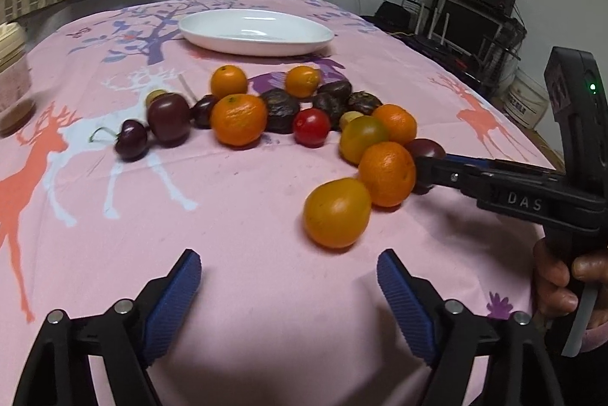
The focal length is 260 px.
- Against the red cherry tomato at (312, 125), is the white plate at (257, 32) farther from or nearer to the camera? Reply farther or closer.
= farther
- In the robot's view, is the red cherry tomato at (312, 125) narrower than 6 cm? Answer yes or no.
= yes
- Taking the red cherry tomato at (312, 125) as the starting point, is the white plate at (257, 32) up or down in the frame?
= up
